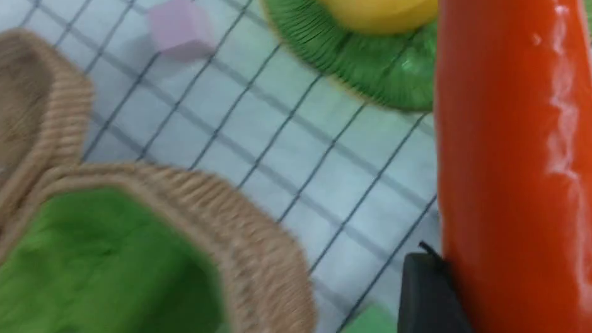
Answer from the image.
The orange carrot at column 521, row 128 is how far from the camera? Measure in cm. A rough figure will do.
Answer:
9cm.
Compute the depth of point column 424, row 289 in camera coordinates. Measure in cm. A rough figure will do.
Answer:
Roughly 10cm.
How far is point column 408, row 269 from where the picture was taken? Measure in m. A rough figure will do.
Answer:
Maybe 0.11m.
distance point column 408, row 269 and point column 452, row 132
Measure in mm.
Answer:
About 28mm apart.
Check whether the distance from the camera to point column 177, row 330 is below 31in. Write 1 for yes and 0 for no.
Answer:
1
